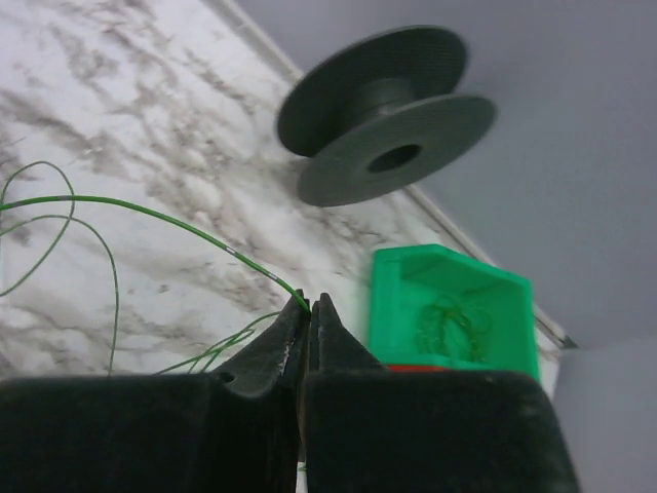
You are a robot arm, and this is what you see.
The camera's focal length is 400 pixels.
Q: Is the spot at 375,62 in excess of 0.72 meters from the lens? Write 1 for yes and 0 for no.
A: 0
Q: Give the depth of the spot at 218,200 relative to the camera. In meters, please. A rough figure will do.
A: About 0.40 meters
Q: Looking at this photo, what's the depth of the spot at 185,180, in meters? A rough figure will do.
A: About 0.39 meters
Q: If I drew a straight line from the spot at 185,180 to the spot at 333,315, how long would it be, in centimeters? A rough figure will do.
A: About 32 centimeters
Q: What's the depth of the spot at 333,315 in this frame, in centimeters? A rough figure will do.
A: About 12 centimeters
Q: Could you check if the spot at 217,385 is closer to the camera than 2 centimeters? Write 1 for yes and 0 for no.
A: 0
